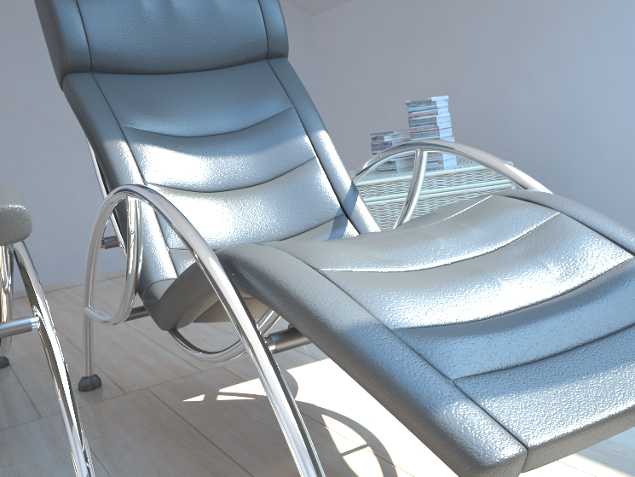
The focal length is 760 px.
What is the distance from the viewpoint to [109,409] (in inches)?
89.6

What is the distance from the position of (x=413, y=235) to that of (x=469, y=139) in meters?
2.73

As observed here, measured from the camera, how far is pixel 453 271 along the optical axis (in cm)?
125

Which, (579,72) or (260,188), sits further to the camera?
(579,72)

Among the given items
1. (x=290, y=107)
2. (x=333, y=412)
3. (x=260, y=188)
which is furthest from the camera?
(x=290, y=107)

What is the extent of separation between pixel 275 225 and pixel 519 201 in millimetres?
786

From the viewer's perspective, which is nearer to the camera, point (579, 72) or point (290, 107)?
point (290, 107)

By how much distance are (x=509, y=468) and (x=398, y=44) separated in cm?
380

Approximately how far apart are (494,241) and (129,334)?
2.13 m

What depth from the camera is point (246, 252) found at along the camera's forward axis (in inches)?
49.7

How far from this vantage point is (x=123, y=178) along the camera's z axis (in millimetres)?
1961

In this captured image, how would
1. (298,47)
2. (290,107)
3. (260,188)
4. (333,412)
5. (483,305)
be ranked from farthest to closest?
(298,47)
(290,107)
(260,188)
(333,412)
(483,305)

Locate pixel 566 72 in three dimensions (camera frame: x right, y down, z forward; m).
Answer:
(1.11, -0.74, 3.32)

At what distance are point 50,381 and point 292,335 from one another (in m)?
1.75

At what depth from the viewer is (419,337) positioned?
3.40 feet

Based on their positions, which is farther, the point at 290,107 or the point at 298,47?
the point at 298,47

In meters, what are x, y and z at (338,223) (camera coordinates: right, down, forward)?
(0.06, -0.04, 2.12)

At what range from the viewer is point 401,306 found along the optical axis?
43.6 inches

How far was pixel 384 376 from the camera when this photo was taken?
960mm

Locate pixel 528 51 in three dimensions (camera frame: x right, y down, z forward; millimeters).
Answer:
(995, -879, 3490)

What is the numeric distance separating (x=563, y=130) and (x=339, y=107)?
2.00m

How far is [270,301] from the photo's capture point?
116 cm

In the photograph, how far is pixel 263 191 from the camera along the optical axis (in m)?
2.14
